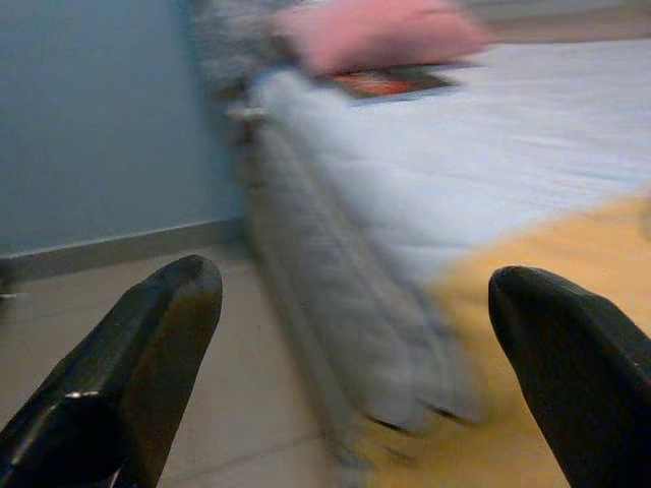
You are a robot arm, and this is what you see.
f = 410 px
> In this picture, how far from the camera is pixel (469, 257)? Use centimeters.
~34.4cm
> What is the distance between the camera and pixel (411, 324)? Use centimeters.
~36.8cm
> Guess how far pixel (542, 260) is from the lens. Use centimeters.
~30.8cm
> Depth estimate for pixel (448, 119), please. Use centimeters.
~58.7cm
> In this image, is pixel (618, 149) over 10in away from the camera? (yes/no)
Yes
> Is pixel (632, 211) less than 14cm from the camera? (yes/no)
No
